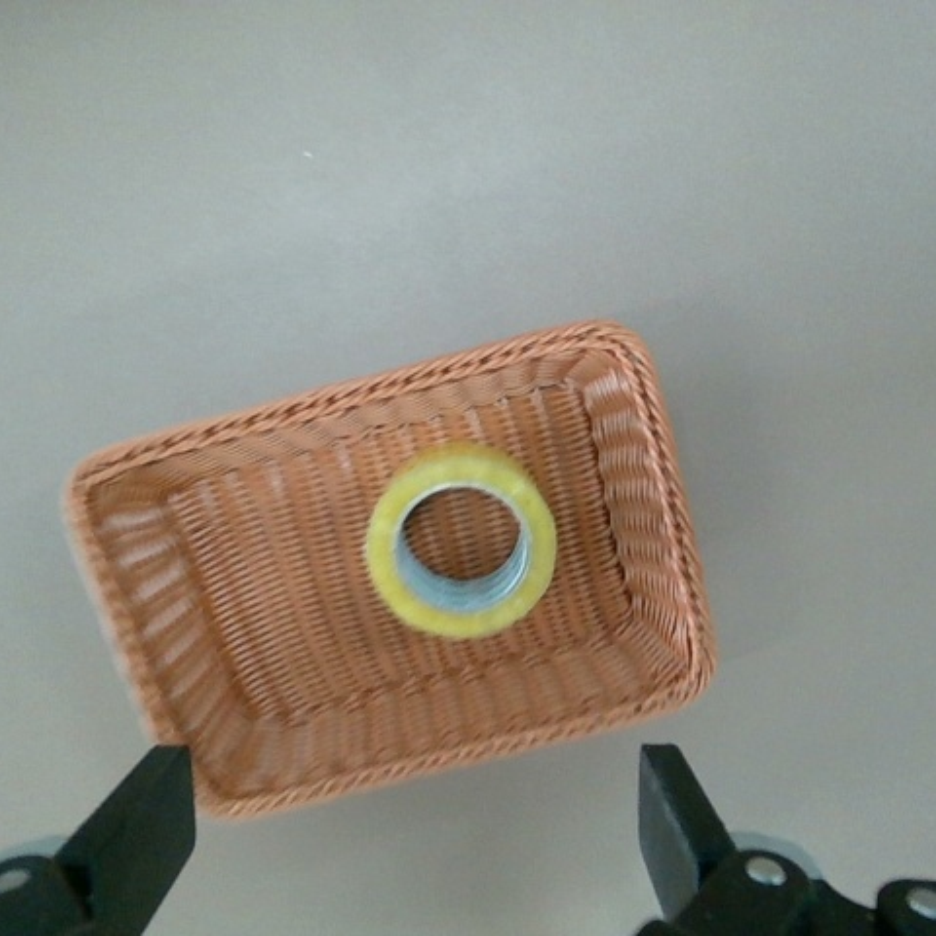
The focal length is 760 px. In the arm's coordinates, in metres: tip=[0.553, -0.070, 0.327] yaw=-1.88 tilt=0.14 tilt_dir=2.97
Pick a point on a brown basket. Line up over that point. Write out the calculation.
Brown basket: pixel (219, 527)
Going straight down, the gripper lands at: (438, 480)
Gap right in the image ≈ -0.143 m
Gap up in the image ≈ -0.042 m
Image right, in the arm's axes = (cos(yaw), sin(yaw)) = (cos(-1.88), sin(-1.88)) = (-0.304, -0.953)
Image up, in the arm's axes = (-sin(yaw), cos(yaw)) = (0.953, -0.304)
Move = gap right × image right + gap up × image up = -0.143 × (-0.304, -0.953) + (-0.042) × (0.953, -0.304) = (0.003, 0.149) m
Target = tip + move = (0.553, -0.070) + (0.003, 0.149) = (0.556, 0.079) m
Distance to move = √(0.003² + 0.149²) = 0.149 m
Already lined up (within 0.02 m)? 0.149 ≥ 0.02, so no
